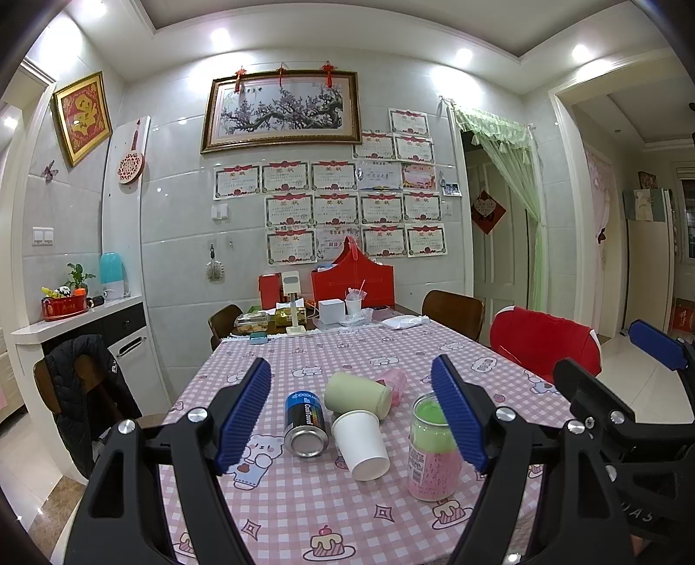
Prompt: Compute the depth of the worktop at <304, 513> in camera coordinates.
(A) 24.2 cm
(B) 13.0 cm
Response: A

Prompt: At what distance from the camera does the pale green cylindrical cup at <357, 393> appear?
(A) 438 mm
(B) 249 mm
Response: A

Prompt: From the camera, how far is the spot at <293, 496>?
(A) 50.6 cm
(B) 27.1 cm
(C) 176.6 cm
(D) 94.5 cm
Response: B

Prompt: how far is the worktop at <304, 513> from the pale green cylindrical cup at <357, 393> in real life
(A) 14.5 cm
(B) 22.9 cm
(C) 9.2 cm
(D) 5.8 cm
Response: B

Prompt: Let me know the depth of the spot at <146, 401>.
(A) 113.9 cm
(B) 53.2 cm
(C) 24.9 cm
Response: A

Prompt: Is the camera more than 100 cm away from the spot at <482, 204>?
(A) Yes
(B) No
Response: A

